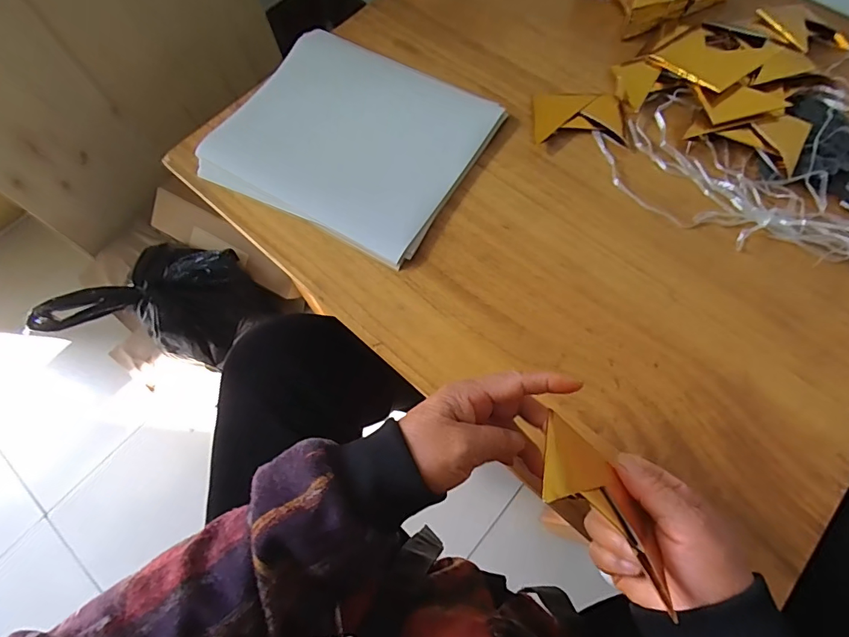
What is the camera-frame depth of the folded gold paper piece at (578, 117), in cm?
47.8
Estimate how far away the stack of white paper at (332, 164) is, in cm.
47.7
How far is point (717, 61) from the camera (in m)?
0.461
